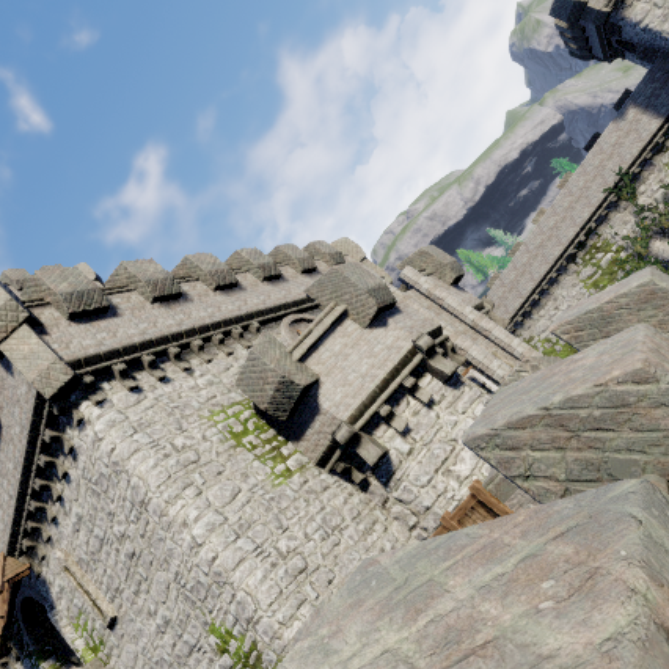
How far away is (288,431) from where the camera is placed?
46.7 feet

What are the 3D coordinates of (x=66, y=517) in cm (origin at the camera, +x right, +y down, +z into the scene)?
(-763, 521, 1329)

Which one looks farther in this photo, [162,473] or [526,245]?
[526,245]

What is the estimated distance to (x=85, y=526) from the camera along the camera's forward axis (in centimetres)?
1288

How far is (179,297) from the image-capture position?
17070 mm

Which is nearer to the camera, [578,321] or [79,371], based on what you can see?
[578,321]

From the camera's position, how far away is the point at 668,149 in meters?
34.7

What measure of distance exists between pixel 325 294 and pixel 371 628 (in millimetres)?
13213

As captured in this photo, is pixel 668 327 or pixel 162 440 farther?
pixel 162 440

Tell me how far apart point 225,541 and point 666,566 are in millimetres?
10590

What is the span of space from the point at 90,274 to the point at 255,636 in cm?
3074

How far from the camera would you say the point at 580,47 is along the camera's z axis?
3921 centimetres

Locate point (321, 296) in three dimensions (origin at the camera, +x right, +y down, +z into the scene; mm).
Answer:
(-470, -1076, 14891)

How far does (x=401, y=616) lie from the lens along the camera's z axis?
1759 mm

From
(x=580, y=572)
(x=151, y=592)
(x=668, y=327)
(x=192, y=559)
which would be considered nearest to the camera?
(x=580, y=572)

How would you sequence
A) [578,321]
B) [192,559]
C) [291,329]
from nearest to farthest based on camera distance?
[578,321], [192,559], [291,329]

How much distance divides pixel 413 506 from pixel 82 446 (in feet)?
28.7

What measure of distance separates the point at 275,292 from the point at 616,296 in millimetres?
15361

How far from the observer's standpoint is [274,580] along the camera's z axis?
34.1ft

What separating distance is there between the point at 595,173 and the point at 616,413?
38.0 meters

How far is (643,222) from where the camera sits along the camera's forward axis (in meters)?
35.6

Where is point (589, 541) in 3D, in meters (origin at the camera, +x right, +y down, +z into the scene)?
(0.79, 0.65, 1.61)

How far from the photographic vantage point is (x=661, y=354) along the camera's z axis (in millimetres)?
3688
